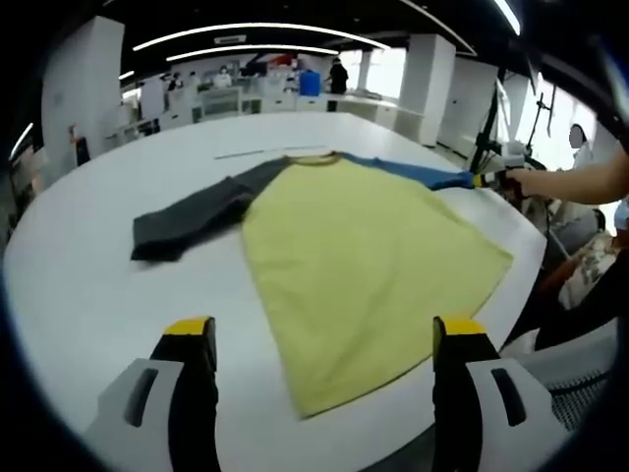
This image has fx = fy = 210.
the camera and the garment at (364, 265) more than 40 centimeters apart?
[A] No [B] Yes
A
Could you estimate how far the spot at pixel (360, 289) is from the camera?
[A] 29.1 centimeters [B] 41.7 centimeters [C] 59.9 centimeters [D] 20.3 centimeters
D
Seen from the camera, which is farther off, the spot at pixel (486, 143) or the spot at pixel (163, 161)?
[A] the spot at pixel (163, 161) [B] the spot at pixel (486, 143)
B
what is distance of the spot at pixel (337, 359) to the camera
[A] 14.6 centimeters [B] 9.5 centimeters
A
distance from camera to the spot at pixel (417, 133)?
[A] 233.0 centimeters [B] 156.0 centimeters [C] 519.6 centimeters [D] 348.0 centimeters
D
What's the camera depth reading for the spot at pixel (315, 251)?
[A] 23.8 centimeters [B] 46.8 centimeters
A
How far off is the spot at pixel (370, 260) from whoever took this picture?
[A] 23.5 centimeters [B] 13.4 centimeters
A
